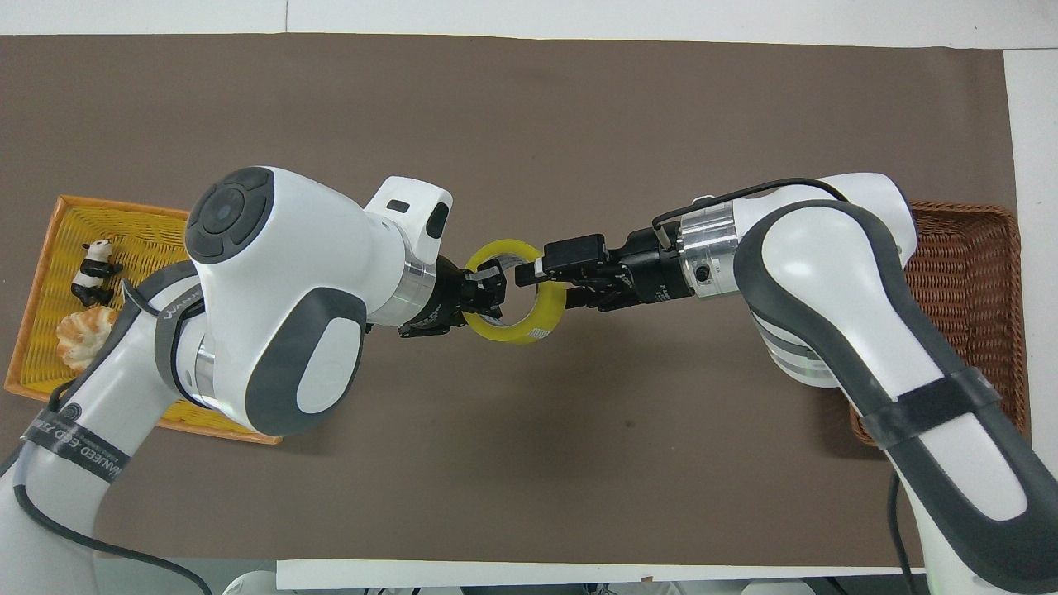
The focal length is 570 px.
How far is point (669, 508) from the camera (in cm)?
82.4
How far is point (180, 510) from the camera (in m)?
0.815
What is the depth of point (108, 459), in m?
0.393
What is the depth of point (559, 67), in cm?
87.9
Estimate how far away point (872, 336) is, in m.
0.340
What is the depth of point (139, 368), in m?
0.403
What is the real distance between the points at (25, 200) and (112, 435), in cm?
72.5
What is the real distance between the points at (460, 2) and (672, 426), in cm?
73.2
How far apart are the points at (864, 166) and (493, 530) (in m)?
0.787
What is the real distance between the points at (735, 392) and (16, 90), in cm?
120.1
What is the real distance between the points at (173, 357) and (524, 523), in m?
0.572
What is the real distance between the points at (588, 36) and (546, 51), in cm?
7.1
